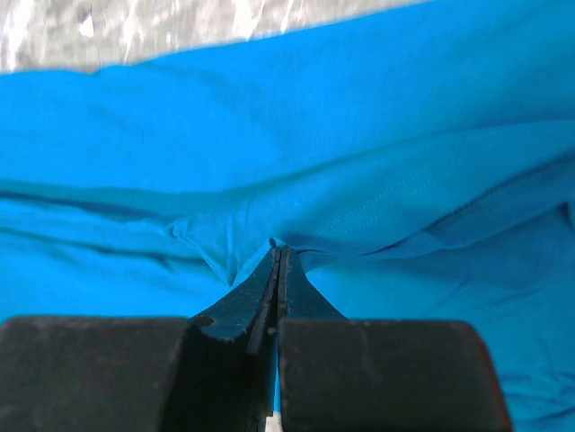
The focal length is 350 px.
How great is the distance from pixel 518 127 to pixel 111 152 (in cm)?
21.2

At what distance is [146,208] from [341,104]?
0.130 m

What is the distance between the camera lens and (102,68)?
0.648ft

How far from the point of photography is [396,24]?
0.163 meters

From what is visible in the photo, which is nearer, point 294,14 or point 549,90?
point 549,90

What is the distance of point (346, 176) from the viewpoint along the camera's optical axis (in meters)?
0.174

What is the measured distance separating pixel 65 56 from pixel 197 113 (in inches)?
3.64

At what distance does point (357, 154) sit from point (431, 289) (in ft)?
0.257

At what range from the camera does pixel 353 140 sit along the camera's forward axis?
0.177m

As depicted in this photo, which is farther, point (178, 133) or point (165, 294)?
point (165, 294)

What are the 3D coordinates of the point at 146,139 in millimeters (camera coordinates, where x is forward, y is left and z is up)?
(202, 85, 43)

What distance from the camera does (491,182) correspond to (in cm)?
15.7

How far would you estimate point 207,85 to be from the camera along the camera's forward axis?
189mm

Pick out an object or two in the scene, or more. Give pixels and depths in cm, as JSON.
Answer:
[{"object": "teal cloth", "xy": [359, 180], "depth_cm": 17.2}]

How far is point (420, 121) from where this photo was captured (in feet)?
0.550

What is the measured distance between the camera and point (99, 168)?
212 mm

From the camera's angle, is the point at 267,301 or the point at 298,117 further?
the point at 298,117

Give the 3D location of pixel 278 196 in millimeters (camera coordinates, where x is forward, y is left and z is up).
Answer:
(187, 9, 9)
